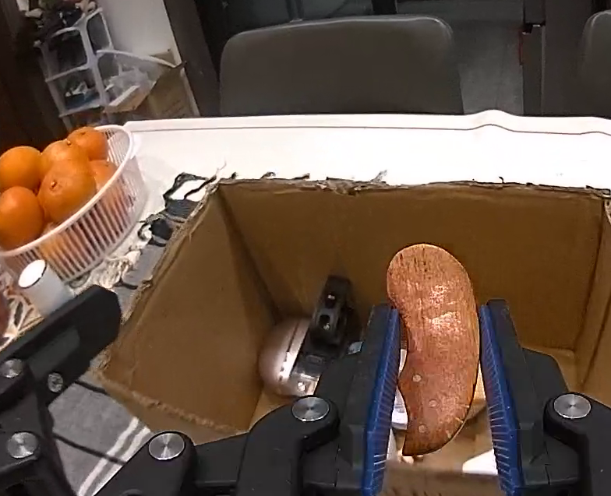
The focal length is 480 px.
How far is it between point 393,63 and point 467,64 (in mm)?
1866

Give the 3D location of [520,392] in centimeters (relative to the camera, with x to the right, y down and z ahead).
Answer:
(3.9, 2.8, 8.2)

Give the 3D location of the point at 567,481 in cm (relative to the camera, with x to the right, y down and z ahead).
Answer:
(3.9, 4.0, 6.3)

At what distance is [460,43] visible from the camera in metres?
2.39

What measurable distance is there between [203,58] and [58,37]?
610mm

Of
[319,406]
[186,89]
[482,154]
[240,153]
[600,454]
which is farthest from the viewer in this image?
[186,89]

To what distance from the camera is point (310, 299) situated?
0.34m

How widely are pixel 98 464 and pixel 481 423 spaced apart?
0.986ft

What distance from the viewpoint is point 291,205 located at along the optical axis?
0.919ft

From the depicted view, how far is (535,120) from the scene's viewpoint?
1.674ft

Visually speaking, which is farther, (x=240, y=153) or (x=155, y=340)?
(x=240, y=153)

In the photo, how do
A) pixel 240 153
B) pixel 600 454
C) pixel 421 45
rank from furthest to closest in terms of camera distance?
pixel 240 153 > pixel 421 45 > pixel 600 454

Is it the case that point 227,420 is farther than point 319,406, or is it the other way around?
point 227,420

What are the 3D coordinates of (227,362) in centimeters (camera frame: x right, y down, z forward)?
(-5.3, 7.5, 31.0)

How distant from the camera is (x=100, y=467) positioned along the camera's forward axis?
341mm

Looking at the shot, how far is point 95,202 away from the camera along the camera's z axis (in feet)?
1.61

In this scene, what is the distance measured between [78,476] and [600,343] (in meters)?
0.40

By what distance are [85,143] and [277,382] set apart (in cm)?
45.6

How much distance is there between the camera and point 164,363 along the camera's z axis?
25.2cm

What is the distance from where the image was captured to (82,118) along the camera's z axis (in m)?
1.79

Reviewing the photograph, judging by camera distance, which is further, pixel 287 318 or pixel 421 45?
pixel 421 45

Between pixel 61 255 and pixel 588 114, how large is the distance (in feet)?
2.16

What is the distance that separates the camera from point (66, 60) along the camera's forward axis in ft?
5.41
